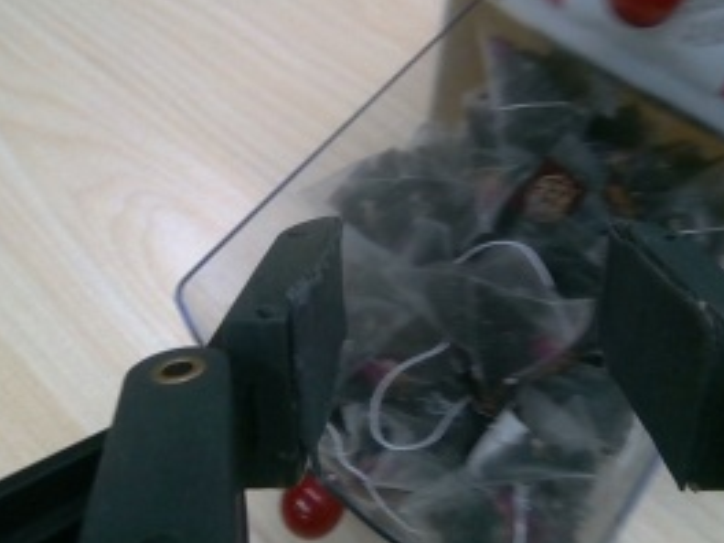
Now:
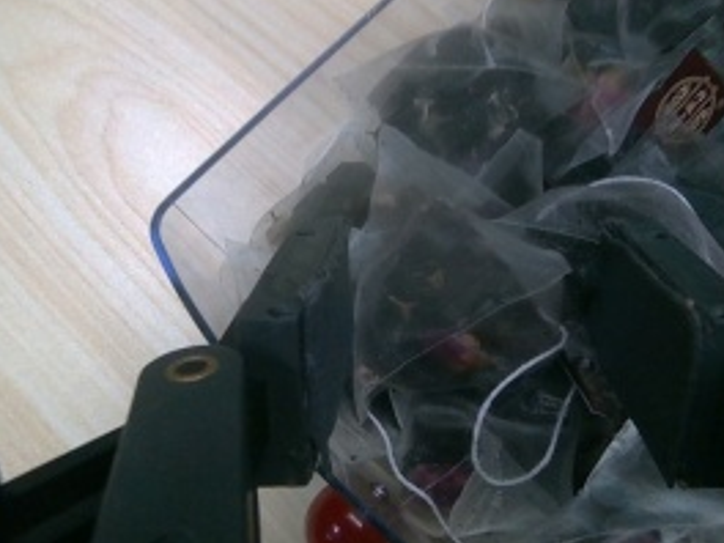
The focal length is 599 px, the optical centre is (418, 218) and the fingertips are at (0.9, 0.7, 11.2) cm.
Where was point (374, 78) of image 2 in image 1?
[330, 187]
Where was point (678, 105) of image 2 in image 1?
[542, 195]
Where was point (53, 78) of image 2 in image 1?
[108, 198]
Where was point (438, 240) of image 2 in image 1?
[371, 299]
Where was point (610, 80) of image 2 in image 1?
[493, 180]
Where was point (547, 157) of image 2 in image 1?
[452, 238]
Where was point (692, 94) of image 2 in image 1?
[551, 187]
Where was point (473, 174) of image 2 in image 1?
[401, 252]
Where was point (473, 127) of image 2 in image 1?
[401, 219]
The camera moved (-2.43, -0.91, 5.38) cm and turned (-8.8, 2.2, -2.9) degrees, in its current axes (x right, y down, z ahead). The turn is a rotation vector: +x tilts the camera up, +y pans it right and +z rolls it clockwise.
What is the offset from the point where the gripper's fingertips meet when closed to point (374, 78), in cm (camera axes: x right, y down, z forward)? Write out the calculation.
In image 1: (330, 187)
Lens distortion: small
With the camera's turn undone = (330, 187) rotated by (8.8, -2.2, 2.9) degrees = (308, 88)
Parallax in x = 308 - 374 = -66 px
Pixels from centre = 308 - 418 = -110 px
Depth = (focal length * move right - pixels from centre * move ahead) / parallax = (599 * (-2.43) - (-110) * 5.38) / (-66) = (-1455.57 - (-591.8)) / (-66) = -863.77 / (-66) = 13.1 cm
Right of the camera = (x - centre x) * depth / focal length = (374 - 418) * 13.1 / 599 = -1.0 cm
Down from the camera = (y - centre y) * depth / focal length = (78 - 218) * 13.1 / 599 = -3.1 cm
Offset = (right, down, depth) - fingertips = (-1.0, -3.1, 13.1) - (0.9, 0.7, 11.2) = (-1.9, -3.8, 1.9) cm
Between the fingers? no
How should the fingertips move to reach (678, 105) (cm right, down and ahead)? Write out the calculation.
In image 1: (542, 195)
Lens distortion: small
With the camera's turn undone = (542, 195) rotated by (8.8, -2.2, 2.9) degrees = (523, 108)
Parallax in x = 523 - 678 = -155 px
Pixels from centre = 523 - 418 = 105 px
Depth = (focal length * move right - pixels from centre * move ahead) / parallax = (599 * (-2.43) - 105 * 5.38) / (-155) = (-1455.57 - 564.9) / (-155) = -2020.47 / (-155) = 13.0 cm
Right of the camera = (x - centre x) * depth / focal length = (678 - 418) * 13.0 / 599 = 5.6 cm
Down from the camera = (y - centre y) * depth / focal length = (105 - 218) * 13.0 / 599 = -2.5 cm
Offset = (right, down, depth) - fingertips = (5.6, -2.5, 13.0) - (0.9, 0.7, 11.2) = (4.7, -3.2, 1.8) cm
Between the fingers? no
